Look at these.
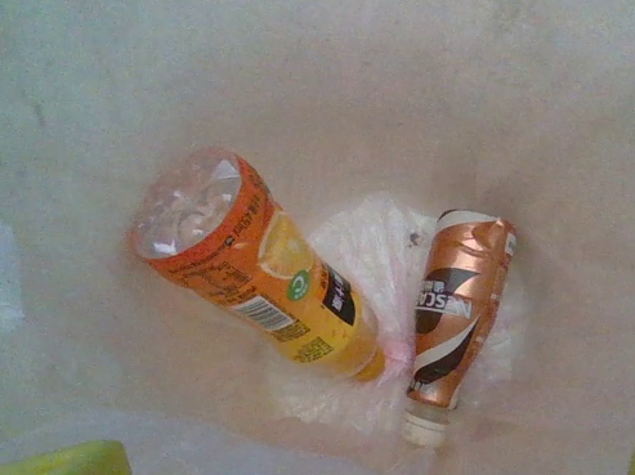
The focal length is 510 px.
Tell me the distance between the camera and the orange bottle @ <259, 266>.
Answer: About 8.8in
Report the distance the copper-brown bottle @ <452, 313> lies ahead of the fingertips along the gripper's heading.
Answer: About 8.7in
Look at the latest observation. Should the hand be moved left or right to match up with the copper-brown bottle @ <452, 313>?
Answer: Right
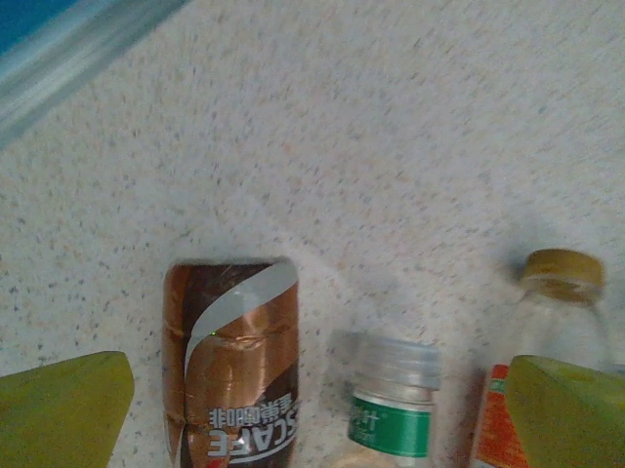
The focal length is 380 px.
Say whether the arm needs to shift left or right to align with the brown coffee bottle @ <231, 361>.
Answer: Left
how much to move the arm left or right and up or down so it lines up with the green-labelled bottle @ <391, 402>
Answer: 1.3in to the right; 2.7in down
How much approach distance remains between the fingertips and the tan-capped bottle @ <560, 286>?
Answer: About 4.2in
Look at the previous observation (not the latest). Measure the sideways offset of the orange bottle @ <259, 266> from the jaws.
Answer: 2.0in to the left
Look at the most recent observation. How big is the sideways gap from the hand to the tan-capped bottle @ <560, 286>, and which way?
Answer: 5.2in to the right
